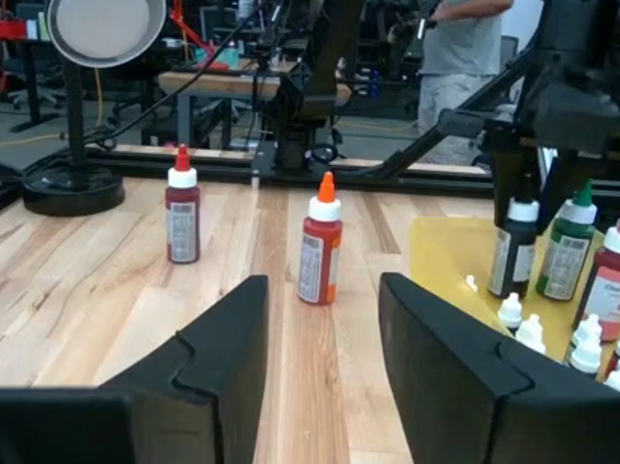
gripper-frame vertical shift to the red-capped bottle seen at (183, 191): down 9 cm
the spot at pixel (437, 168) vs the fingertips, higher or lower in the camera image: higher
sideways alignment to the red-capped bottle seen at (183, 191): left 11 cm
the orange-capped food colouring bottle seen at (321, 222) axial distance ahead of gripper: 30 cm
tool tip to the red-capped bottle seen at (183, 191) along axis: 36 cm
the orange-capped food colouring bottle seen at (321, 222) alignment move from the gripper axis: right 2 cm / down 10 cm
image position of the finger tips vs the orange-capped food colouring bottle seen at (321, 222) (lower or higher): lower
